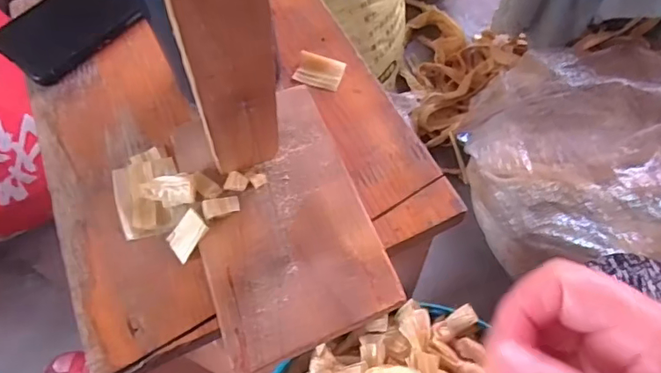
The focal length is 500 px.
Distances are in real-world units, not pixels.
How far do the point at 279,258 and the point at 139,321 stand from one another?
3.45 inches

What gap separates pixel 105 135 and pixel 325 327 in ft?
0.681

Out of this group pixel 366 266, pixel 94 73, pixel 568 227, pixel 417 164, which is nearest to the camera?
pixel 366 266

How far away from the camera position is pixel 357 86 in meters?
0.365

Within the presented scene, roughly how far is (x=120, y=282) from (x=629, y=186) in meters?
0.489

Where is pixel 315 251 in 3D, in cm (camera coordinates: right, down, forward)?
(-0.9, 3.8, 29.6)

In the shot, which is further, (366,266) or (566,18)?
(566,18)

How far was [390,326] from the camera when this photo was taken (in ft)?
1.465

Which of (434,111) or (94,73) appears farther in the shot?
(434,111)

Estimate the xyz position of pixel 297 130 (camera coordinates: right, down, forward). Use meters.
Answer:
(-0.022, -0.037, 0.337)

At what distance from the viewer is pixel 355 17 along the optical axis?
712 mm

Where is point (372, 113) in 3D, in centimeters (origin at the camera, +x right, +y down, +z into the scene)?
(2.9, -5.1, 35.5)

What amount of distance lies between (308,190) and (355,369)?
17.4cm

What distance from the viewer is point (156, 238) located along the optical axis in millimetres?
316

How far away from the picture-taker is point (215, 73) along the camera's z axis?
22.9cm

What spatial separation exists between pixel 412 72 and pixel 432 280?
363 mm

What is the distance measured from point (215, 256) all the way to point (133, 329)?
0.061 metres

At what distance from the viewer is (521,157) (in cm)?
61.8

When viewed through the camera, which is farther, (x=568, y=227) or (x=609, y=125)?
(x=609, y=125)

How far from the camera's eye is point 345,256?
0.294 metres

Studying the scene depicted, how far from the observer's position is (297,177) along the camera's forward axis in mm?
320

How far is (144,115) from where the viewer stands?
36.2 centimetres

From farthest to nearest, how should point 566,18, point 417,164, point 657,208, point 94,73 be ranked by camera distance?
1. point 566,18
2. point 657,208
3. point 94,73
4. point 417,164
